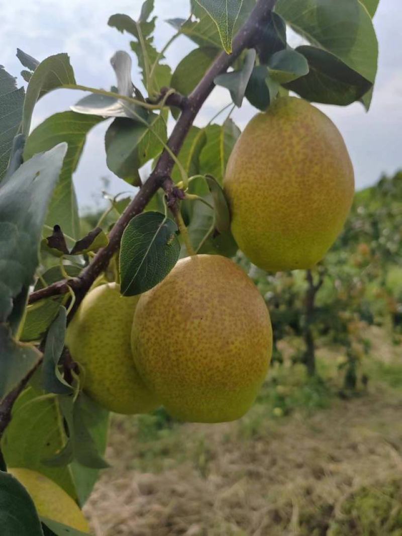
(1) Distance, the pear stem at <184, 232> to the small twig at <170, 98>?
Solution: Around 3 inches
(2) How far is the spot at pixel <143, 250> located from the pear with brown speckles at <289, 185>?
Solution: Around 4 inches
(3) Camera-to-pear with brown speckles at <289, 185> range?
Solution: Around 18 inches
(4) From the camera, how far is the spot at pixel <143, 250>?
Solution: Around 17 inches
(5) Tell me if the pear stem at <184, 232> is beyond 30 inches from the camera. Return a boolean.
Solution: False
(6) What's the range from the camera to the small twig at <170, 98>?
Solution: Around 20 inches
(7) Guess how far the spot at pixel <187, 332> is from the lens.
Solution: Around 18 inches
